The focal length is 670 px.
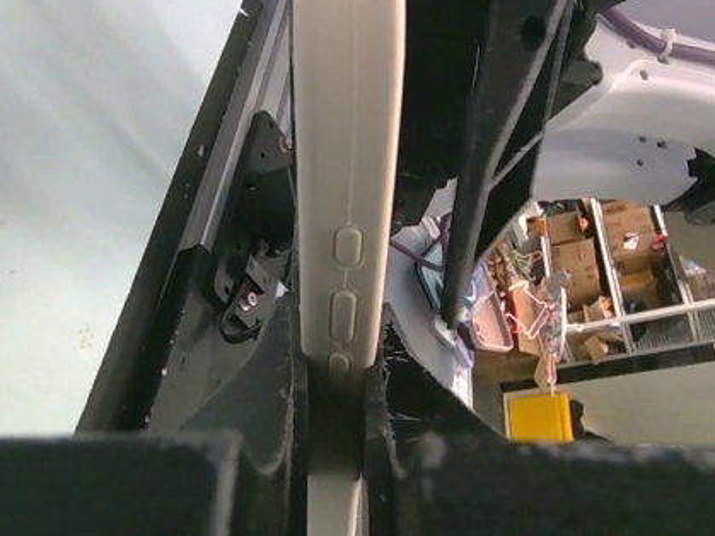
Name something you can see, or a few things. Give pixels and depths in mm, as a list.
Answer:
- cream phone case (345, 125): 76 mm

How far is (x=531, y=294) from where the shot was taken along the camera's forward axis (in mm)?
4126

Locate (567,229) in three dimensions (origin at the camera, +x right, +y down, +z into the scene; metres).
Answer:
(1.426, -0.264, 4.542)

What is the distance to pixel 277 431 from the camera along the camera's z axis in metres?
0.078

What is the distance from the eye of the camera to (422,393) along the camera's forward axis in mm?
91

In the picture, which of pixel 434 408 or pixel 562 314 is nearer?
pixel 434 408

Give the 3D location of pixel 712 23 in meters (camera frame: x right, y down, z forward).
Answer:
(0.369, -0.254, 0.680)

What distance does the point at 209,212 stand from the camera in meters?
0.469

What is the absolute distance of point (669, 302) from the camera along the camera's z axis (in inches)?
166.38

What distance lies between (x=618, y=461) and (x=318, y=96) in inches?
2.08

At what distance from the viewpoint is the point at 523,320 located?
4079mm

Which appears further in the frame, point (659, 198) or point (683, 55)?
point (659, 198)

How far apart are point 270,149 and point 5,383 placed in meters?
0.308

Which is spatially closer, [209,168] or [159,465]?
[159,465]

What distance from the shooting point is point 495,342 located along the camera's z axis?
952mm

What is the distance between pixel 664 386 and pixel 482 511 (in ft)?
15.488

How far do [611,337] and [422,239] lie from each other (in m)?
3.722

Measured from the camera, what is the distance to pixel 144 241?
1.331 ft
